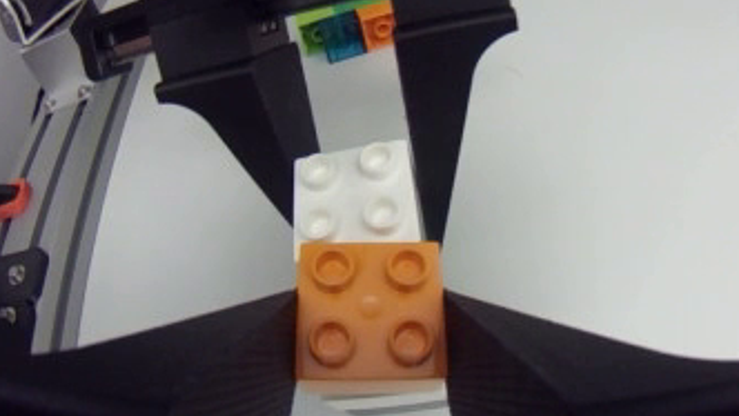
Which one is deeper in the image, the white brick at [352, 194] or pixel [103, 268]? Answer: pixel [103, 268]
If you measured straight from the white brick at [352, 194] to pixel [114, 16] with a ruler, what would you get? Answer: 0.092 m
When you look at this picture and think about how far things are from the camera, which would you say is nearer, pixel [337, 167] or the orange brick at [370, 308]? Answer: the orange brick at [370, 308]
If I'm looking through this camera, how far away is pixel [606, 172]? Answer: 0.273 m
